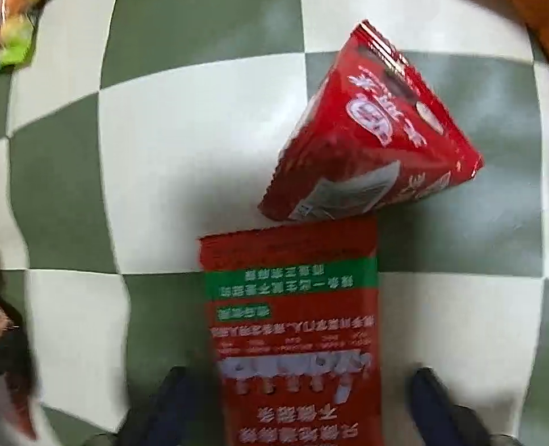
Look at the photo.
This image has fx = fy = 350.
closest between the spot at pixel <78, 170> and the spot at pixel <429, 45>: The spot at pixel <429, 45>
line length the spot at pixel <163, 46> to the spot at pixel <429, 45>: 0.109 m
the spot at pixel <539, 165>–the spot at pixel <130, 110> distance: 0.168 m
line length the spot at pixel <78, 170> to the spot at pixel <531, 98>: 0.198 m
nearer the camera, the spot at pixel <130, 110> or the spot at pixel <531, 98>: The spot at pixel <531, 98>
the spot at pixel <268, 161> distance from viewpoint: 0.127 m
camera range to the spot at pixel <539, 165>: 0.102 m
